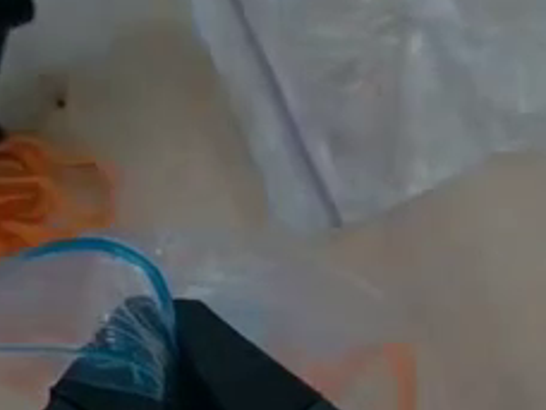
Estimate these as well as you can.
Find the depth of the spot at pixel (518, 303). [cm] 27 cm.
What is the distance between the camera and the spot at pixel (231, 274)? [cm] 28 cm.
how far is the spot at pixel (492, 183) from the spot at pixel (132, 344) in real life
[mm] 224 mm.
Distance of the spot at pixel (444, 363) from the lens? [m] 0.27 m.
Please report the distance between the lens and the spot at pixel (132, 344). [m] 0.08 m.
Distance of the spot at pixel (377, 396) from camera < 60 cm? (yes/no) Yes.
